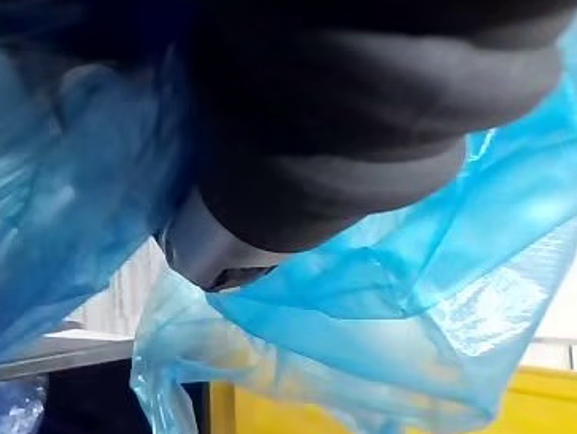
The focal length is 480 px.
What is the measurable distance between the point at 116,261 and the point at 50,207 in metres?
0.015

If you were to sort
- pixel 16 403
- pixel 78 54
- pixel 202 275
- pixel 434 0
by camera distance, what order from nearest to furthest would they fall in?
pixel 434 0
pixel 78 54
pixel 202 275
pixel 16 403

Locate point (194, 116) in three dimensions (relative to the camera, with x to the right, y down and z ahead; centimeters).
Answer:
(-1.4, -1.5, 6.9)

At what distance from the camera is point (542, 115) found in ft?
0.354

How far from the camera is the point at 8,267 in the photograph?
70 mm

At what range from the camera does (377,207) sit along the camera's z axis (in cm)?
7.4

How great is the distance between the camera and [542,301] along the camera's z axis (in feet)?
0.397

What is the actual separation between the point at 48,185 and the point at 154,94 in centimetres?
2.2

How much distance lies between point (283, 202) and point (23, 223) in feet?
0.132

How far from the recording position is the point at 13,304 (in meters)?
0.072

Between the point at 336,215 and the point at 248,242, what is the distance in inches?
0.64

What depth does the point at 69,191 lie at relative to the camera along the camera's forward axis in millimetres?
70

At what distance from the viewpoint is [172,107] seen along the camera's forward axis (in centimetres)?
7.0

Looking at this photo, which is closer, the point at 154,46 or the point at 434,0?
the point at 434,0

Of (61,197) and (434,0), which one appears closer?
(434,0)

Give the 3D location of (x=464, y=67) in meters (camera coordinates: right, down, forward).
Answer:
(0.017, -0.015, 0.051)

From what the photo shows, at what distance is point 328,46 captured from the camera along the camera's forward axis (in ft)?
0.161

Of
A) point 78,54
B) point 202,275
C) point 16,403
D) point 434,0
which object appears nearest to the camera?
point 434,0

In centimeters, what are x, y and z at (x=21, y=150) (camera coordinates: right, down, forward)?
(-4.0, -1.0, 6.6)

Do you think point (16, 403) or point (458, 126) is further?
point (16, 403)

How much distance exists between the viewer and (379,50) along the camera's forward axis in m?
0.048
